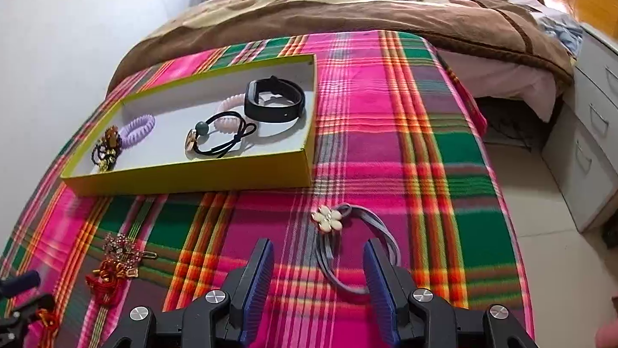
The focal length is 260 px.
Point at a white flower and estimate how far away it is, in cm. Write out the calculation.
Position in the image: (326, 217)
Edges: (319, 207), (337, 231)
Span in pixels = √((337 - 319)² + (231 - 207)²) = 30 px
True span ≈ 1.6 cm
Depth = focal length × true span / span in pixels = 260 × 1.6 / 30 = 13.9 cm
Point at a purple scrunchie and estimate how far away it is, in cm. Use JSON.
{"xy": [136, 130], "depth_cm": 26.6}
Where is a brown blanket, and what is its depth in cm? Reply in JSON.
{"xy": [464, 16], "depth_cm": 58.3}
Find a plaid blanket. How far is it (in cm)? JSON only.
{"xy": [400, 150], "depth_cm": 18.6}
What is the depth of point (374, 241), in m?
0.114
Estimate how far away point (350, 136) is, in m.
0.202
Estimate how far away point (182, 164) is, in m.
0.161
